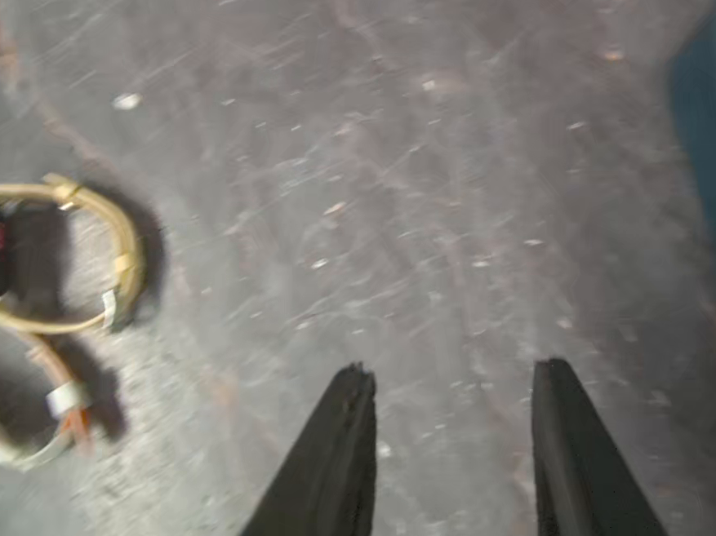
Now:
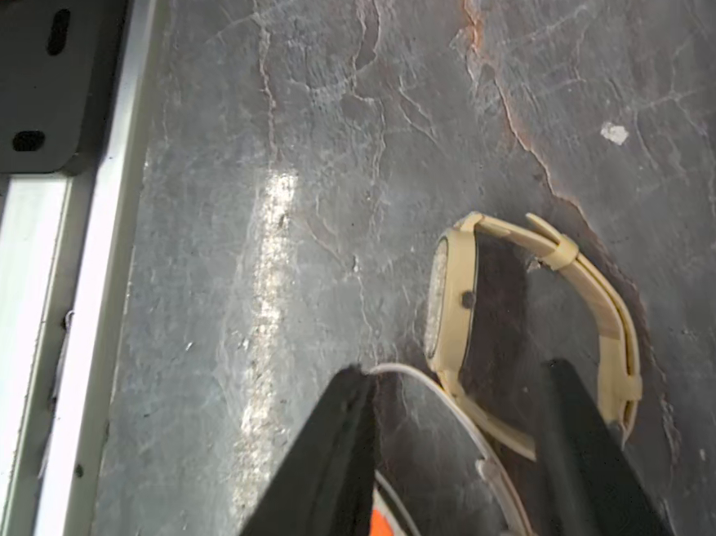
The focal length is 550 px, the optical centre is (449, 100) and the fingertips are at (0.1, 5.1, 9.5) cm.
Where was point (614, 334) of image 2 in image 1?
[113, 235]
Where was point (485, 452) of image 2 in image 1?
[33, 343]
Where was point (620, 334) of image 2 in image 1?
[112, 232]
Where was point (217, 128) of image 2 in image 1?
out of view
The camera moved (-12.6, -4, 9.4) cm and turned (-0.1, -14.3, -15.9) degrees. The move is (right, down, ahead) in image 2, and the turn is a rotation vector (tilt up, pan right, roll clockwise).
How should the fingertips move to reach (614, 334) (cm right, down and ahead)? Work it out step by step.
In image 1: (113, 235)
Lens distortion: small
Corrected for the turn = (113, 235) rotated by (0.1, 14.3, 15.9) degrees = (258, 150)
Disparity in x = 258 − 614 = -356 px
Pixels from centre = 258 − 449 = -191 px
Depth = (focal length × move right − pixels from centre × move ahead) / disparity = (550 × (-12.6) − (-191) × 9.4) / (-356) = (-6930 − (-1795.4)) / (-356) = -5134.6 / (-356) = 14.4 cm
Right of the camera ≈ 4.3 cm
Down from the camera ≈ 5.7 cm
From the fingertips = (right, down, depth) − fingertips = (4.3, 5.7, 14.4) − (0.1, 5.1, 9.5) = (4.2, 0.6, 4.9) cm
Between the fingers? no
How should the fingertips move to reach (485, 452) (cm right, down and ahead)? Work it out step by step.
In image 1: (33, 343)
Lens distortion: small
Corrected for the turn = (33, 343) rotated by (0.1, 14.3, 15.9) degrees = (176, 219)
Disparity in x = 176 − 485 = -309 px
Pixels from centre = 176 − 449 = -273 px
Depth = (focal length × move right − pixels from centre × move ahead) / disparity = (550 × (-12.6) − (-273) × 9.4) / (-309) = (-6930 − (-2566.2)) / (-309) = -4363.8 / (-309) = 14.1 cm
Right of the camera ≈ 0.9 cm
Down from the camera ≈ 8.4 cm
From the fingertips = (right, down, depth) − fingertips = (0.9, 8.4, 14.1) − (0.1, 5.1, 9.5) = (0.8, 3.3, 4.6) cm
Between the fingers? no
